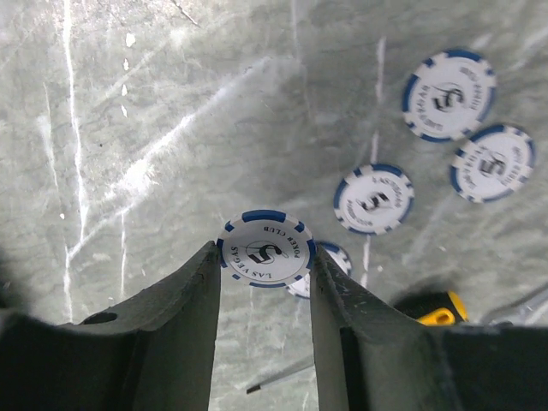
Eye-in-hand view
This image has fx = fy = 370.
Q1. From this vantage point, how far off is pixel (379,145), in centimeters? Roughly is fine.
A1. 17

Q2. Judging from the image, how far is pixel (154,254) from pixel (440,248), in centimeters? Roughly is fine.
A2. 16

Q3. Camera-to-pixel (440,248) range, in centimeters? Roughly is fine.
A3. 20

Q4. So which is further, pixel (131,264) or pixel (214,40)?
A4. pixel (131,264)

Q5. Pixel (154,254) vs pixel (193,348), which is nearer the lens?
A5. pixel (193,348)

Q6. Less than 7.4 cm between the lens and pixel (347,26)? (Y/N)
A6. N

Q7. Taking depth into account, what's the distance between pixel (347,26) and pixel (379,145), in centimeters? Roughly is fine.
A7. 5

